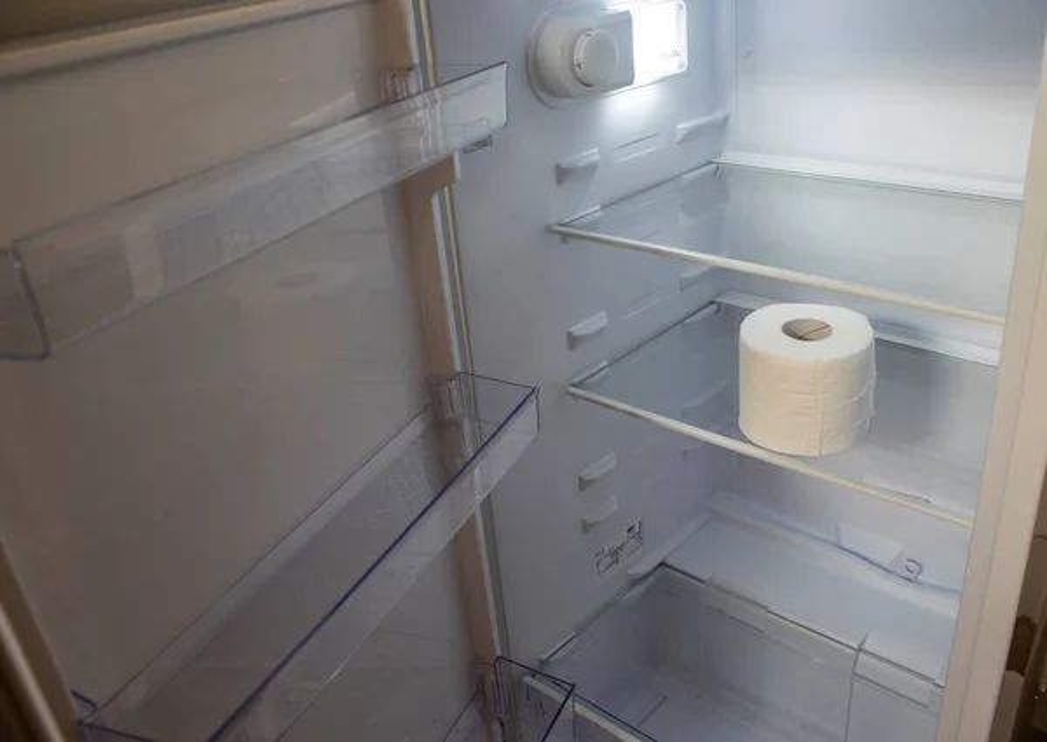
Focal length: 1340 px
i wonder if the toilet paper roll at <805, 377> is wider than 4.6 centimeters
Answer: yes
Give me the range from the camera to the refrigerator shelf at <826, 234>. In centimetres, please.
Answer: Estimated at 121.0 centimeters.
